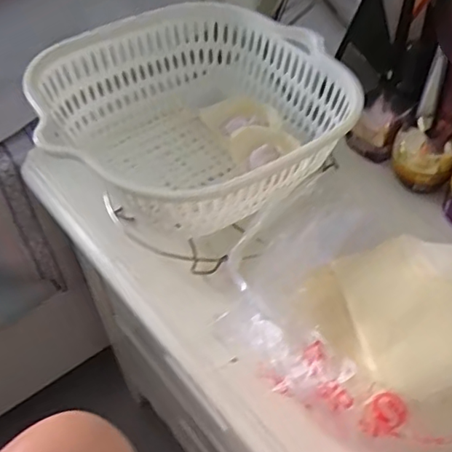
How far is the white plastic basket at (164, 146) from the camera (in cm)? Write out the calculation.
Edge pixels: (24, 93), (364, 95)
Physical size ≈ 26.2 cm
Size in the image = √((364 - 24)² + (95 - 93)²) = 340 px
Focal length ≈ 560 px
Depth = focal length · physical size / size in the image = 560 · 26.2 / 340 = 43.2 cm
